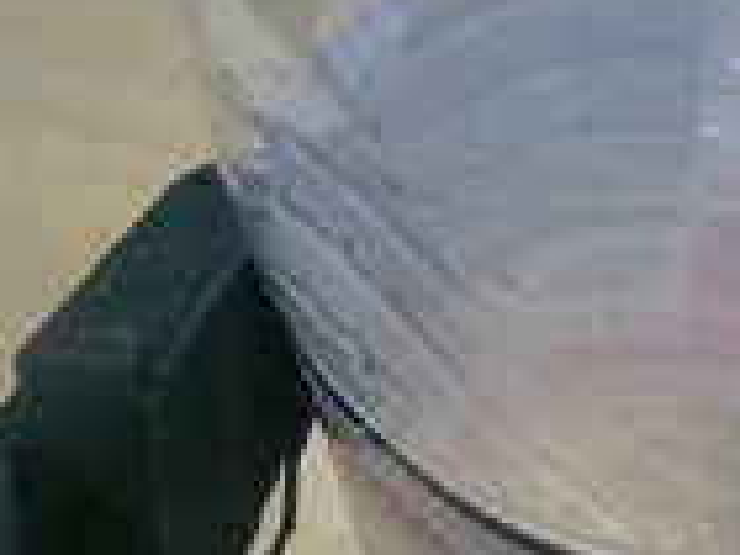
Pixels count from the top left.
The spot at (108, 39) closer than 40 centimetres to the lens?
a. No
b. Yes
b.
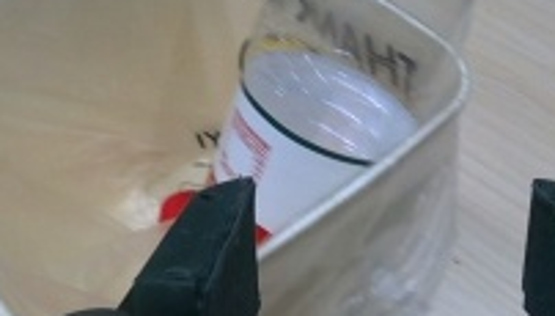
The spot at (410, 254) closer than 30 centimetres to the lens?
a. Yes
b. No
a.
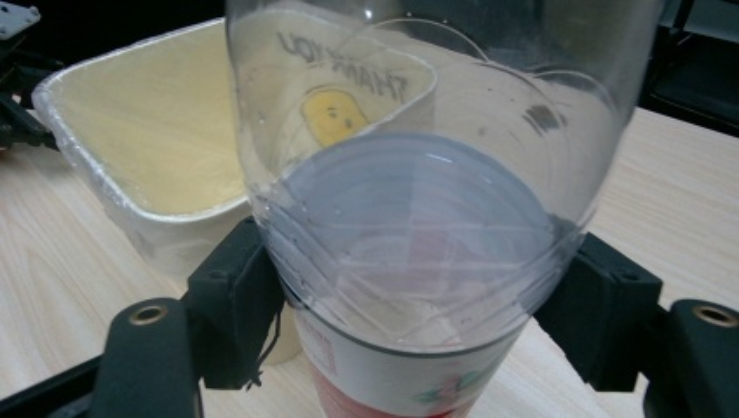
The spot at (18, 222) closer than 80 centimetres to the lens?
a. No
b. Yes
b.
